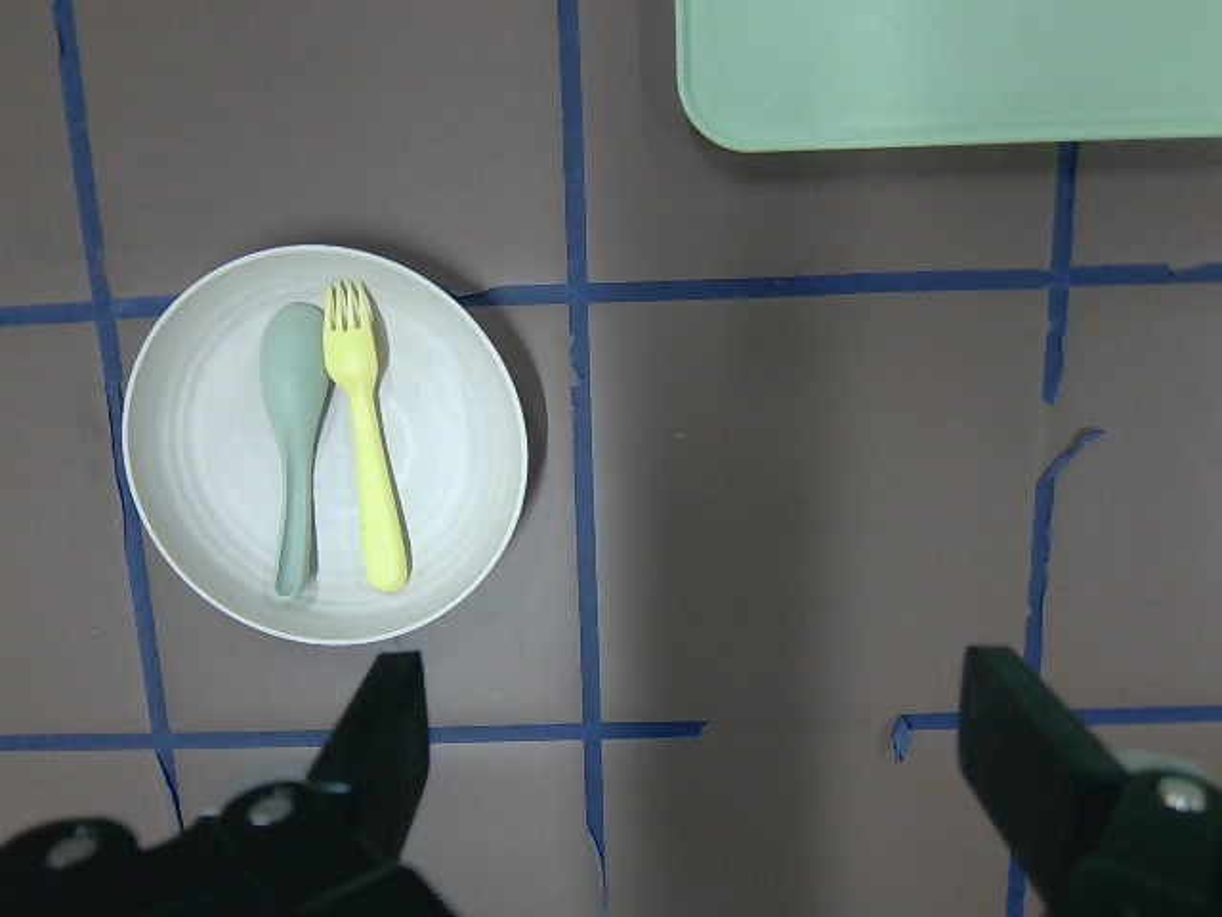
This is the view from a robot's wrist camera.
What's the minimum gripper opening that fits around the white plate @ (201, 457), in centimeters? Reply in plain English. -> The span of the white plate @ (201, 457) from edge to edge is 20.0 cm.
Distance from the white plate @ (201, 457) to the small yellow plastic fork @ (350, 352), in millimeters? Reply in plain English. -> From the small yellow plastic fork @ (350, 352) to the white plate @ (201, 457) it is 103 mm.
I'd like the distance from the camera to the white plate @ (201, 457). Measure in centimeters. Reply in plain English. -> The estimated depth of the white plate @ (201, 457) from the camera is 46.3 cm.
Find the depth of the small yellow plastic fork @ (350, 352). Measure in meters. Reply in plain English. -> Relative to the camera, the small yellow plastic fork @ (350, 352) sits at a depth of 0.439 m.
